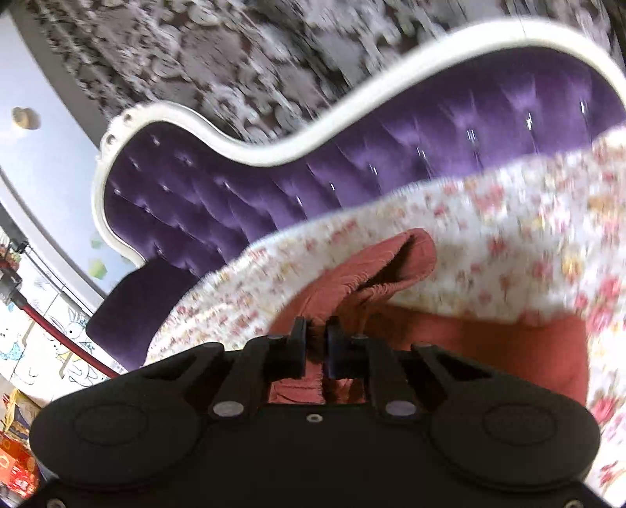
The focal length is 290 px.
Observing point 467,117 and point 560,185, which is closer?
point 560,185

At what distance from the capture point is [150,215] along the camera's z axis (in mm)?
748

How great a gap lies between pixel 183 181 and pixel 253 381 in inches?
29.89

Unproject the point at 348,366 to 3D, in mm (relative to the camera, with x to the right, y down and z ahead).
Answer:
(11, 36, 92)

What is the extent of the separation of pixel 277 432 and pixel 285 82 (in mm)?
680

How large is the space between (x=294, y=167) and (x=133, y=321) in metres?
0.605

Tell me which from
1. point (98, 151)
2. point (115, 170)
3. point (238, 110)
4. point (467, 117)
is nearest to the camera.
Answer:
point (467, 117)

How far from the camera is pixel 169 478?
34 millimetres

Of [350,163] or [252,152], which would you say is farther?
[252,152]

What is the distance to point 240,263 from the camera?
704 mm

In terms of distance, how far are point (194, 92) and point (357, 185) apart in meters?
0.523

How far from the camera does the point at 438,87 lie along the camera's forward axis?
0.359m

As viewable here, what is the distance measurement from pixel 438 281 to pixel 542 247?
12.6 cm

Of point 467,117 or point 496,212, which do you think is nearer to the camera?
point 496,212

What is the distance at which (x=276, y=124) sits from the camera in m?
0.633

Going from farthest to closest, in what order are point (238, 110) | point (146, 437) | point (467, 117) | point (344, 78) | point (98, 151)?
point (98, 151) > point (238, 110) > point (344, 78) > point (467, 117) > point (146, 437)

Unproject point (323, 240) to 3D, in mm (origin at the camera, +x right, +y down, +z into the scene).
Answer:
(13, -30, 532)

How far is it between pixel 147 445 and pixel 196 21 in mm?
754

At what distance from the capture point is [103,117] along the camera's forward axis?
82.1cm

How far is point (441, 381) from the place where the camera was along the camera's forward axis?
63 millimetres

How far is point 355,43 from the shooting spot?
0.387 meters

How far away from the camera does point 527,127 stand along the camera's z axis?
1.038ft

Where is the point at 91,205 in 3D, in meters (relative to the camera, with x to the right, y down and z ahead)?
(-0.713, -0.160, 0.713)
